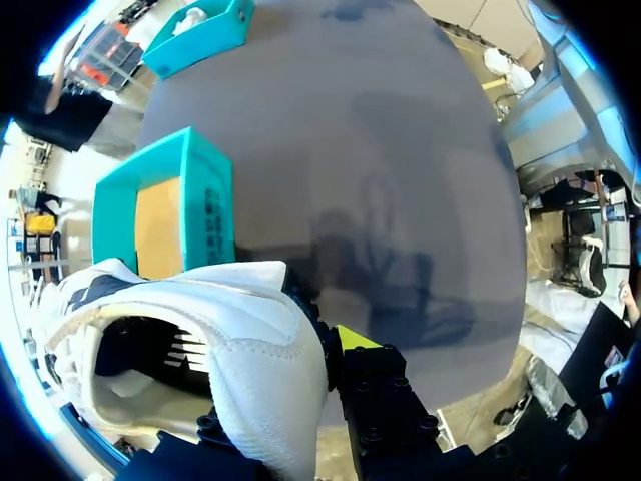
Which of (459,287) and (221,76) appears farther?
(221,76)

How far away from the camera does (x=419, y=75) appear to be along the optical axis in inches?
13.17

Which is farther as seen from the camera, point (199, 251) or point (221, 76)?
point (221, 76)

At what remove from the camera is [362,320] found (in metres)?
0.35

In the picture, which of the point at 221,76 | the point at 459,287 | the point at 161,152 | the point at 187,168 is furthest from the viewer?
the point at 221,76

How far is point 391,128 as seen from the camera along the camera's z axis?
342mm

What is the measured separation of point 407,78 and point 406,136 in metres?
0.17

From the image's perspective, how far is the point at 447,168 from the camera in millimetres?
335

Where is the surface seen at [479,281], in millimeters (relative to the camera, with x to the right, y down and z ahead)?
(322, 72, 332)

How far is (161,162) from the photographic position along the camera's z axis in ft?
0.92

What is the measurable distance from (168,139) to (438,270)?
49.2 centimetres

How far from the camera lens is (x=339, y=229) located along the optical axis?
0.35 m

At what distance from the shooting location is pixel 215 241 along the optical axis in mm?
294

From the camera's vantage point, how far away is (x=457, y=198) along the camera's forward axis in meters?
0.34

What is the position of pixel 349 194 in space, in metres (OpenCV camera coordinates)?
(0.051, -0.085, 0.348)

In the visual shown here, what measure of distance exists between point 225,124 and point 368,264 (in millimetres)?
398

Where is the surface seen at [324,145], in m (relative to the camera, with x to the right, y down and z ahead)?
(0.009, -0.178, 0.350)

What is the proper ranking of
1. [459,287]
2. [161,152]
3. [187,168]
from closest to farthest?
1. [187,168]
2. [161,152]
3. [459,287]

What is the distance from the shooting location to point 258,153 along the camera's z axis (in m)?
0.36

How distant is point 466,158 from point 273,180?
15.29 inches

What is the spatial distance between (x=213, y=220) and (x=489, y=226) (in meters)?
0.51

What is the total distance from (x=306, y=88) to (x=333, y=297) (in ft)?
1.36
